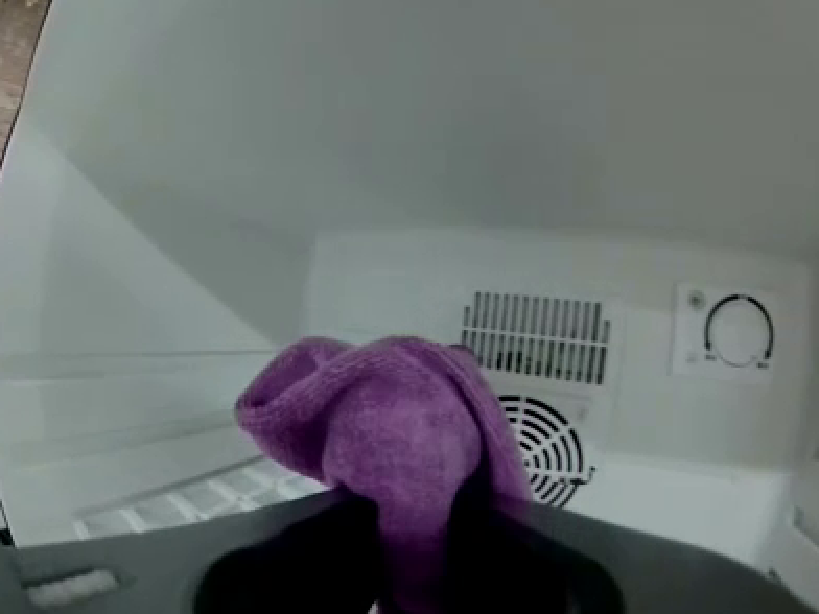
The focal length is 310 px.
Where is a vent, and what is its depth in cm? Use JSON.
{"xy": [515, 333], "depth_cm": 18.0}
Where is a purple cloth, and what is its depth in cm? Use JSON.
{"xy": [398, 422], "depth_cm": 8.7}
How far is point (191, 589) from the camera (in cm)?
3.8
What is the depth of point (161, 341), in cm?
15.0
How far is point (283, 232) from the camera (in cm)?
21.0
